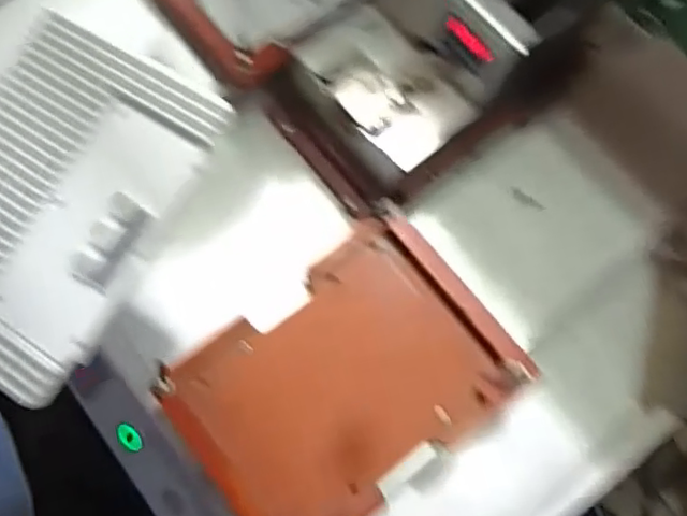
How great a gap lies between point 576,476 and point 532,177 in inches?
8.78

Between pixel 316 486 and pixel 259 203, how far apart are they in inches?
9.20

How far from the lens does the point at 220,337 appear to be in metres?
0.472

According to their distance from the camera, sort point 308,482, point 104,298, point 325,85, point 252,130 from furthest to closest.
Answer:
point 252,130 > point 325,85 > point 308,482 > point 104,298

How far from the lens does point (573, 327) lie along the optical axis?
20.85 inches

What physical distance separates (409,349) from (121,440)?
235 mm

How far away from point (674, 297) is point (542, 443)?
15.8cm

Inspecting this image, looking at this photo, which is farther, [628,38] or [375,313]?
[628,38]

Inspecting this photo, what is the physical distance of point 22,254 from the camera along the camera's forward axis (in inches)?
13.26

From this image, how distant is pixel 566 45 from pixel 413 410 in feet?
1.050

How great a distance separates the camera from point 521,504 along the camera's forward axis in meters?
0.506

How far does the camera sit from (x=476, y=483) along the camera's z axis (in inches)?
20.13

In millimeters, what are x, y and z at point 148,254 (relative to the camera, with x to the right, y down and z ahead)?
(-162, -3, 542)

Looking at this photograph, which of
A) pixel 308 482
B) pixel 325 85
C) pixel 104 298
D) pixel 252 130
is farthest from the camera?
pixel 252 130

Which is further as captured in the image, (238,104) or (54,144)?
(238,104)

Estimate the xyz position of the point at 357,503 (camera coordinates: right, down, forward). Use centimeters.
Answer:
(0.8, 16.2, 45.4)

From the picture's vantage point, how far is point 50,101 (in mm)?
350

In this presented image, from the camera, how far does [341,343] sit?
0.489m

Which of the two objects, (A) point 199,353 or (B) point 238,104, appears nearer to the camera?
(A) point 199,353

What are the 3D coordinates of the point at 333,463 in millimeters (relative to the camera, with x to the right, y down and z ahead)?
(-9, 140, 463)

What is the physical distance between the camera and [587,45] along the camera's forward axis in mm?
570

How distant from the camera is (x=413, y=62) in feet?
1.669

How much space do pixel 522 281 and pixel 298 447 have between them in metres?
0.208
